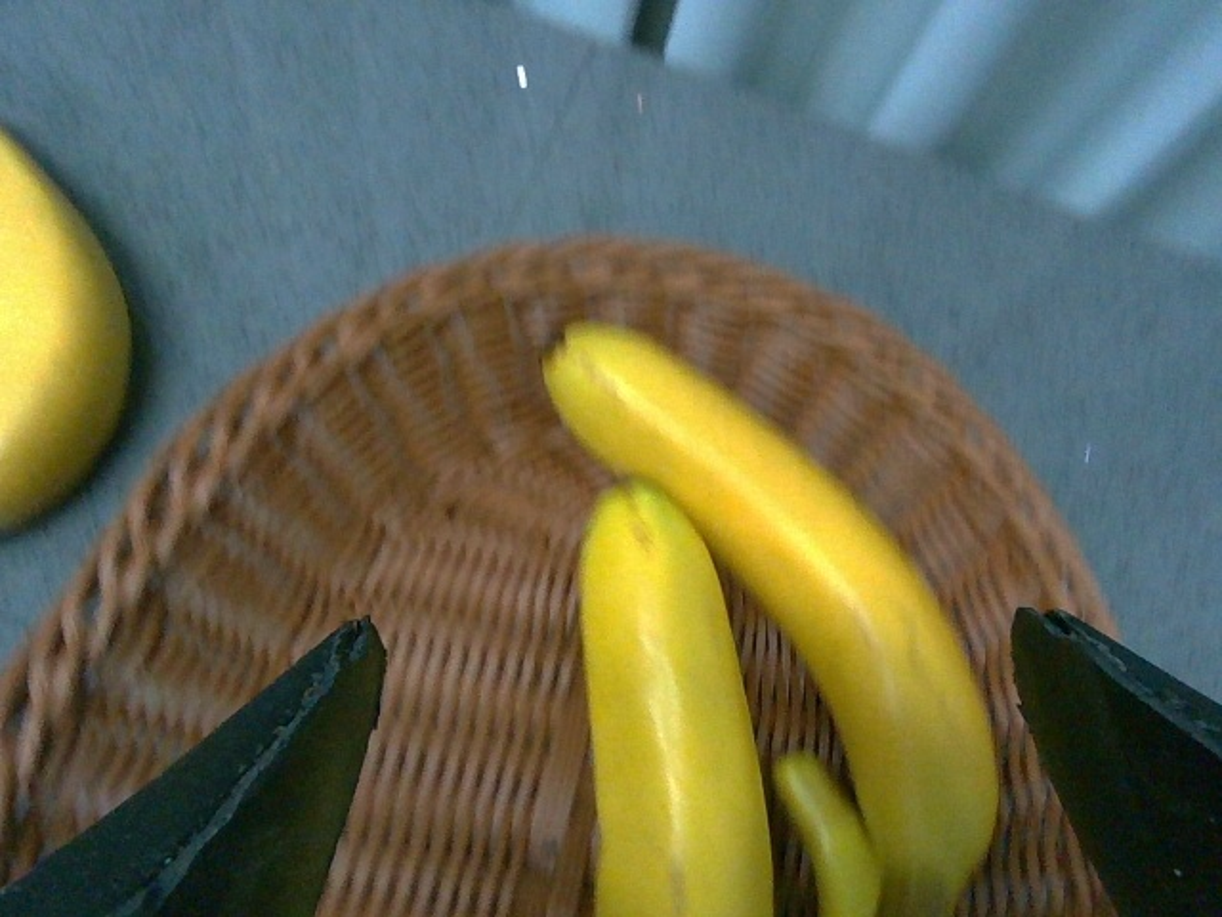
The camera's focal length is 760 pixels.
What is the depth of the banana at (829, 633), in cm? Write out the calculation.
Actual size ≈ 16.4 cm
Opposite edges: (636, 333), (976, 862)
Size in the image = sqrt((976 - 636)^2 + (862 - 333)^2) = 629 px
Depth = focal length * actual size / size in the image = 760 * 16.4 / 629 = 19.8 cm
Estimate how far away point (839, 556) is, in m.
0.21
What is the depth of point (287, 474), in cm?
19.5
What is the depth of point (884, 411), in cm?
23.0
